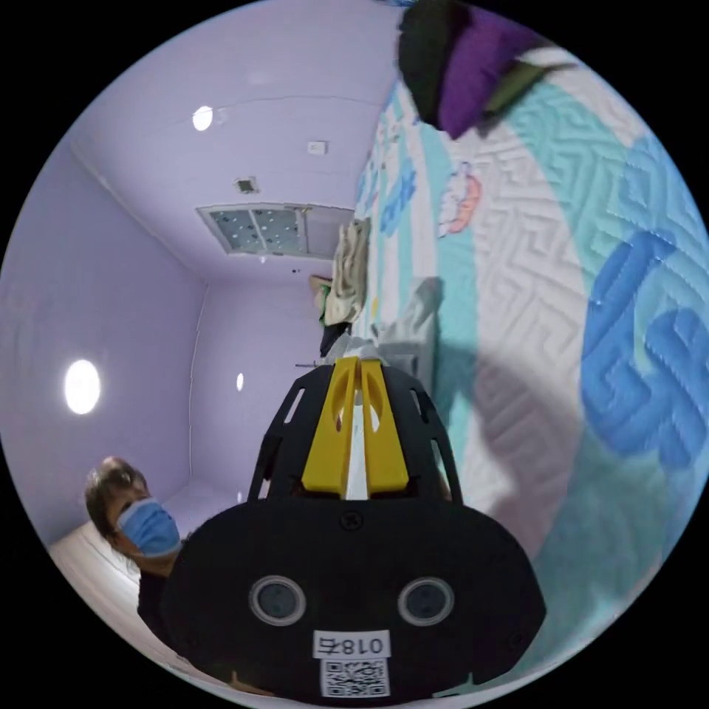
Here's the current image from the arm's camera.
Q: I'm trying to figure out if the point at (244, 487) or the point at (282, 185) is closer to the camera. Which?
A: the point at (282, 185)
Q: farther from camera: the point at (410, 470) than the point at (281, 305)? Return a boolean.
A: false
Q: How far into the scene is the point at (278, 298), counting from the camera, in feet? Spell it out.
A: ten feet
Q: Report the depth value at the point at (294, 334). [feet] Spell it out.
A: ten feet
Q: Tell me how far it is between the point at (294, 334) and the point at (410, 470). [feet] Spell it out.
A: ten feet
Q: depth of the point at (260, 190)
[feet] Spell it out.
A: four feet
